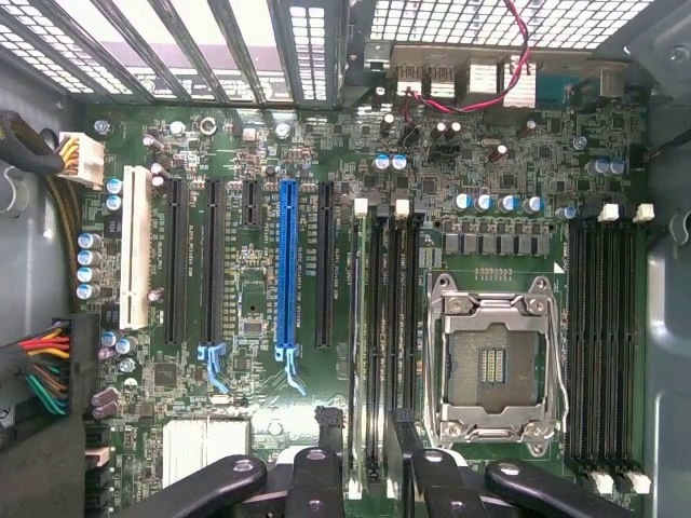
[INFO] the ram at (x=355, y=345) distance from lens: 24 cm
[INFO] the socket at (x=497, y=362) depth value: 24 cm
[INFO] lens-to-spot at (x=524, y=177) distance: 24 cm
